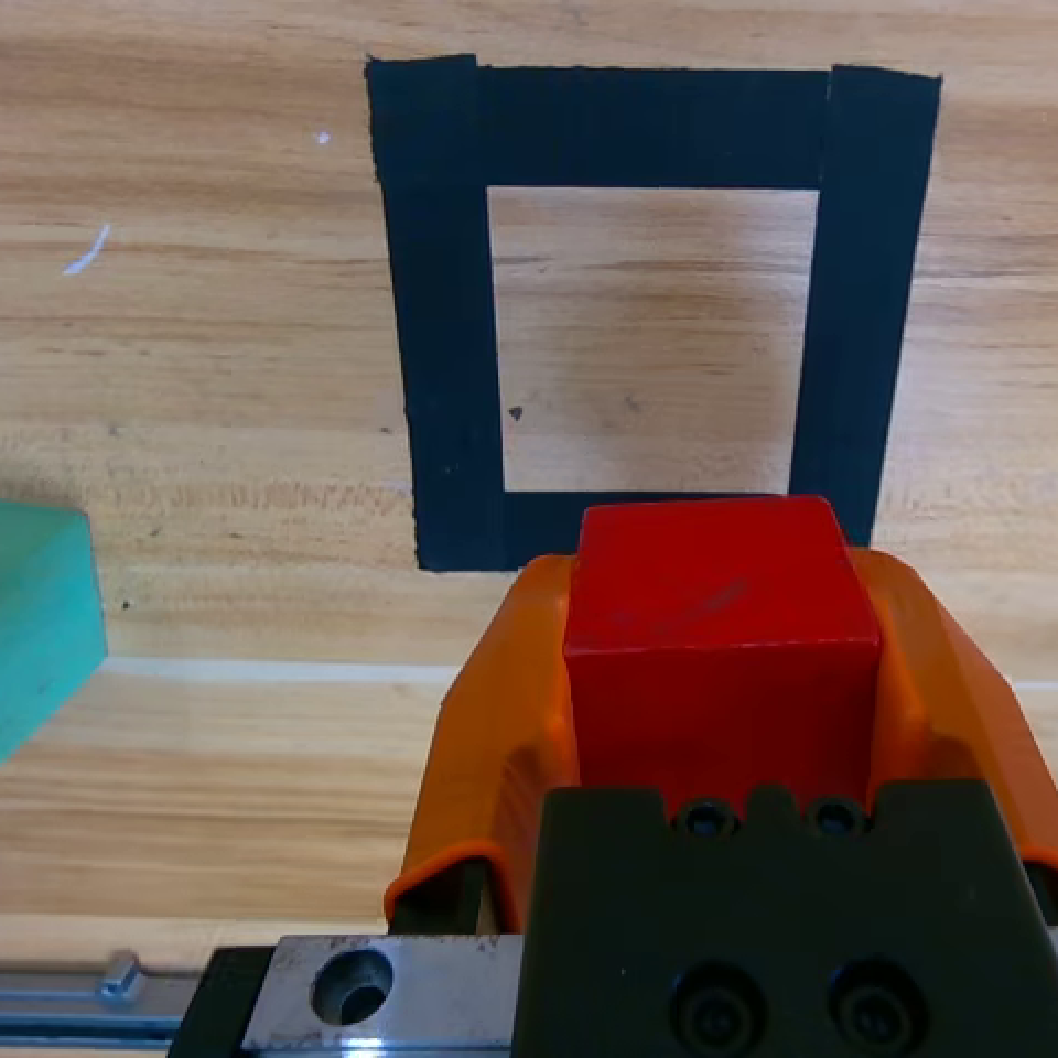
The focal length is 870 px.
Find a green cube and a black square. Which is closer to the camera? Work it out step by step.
Green cube: at (29, 629), depth ≈ 17.9 cm
Black square: at (461, 126), depth ≈ 15.8 cm
Compare the depths: 15.8 < 17.9
Closer to the camera: black square
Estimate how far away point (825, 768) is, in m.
0.120
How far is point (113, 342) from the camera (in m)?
0.176
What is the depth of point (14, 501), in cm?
19.2
